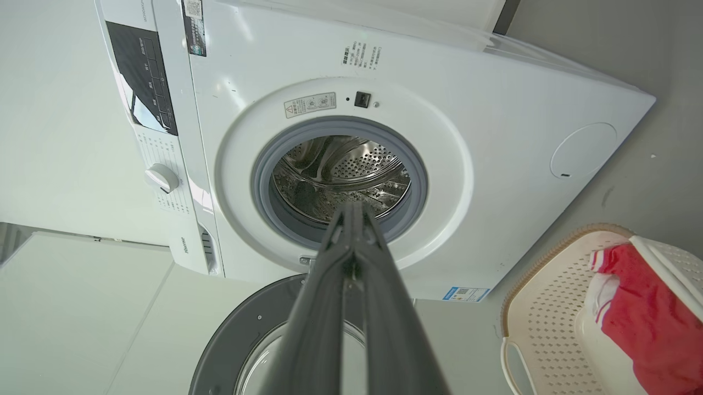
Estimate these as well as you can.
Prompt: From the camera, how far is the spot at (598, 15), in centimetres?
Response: 54.0 centimetres

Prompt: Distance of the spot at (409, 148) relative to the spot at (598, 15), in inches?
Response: 20.7 inches

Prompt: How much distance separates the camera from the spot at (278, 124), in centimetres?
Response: 43.5 centimetres

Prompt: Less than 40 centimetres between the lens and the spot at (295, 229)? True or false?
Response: False

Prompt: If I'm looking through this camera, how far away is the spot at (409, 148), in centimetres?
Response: 46.6 centimetres

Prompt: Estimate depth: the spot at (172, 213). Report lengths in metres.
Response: 0.550 metres

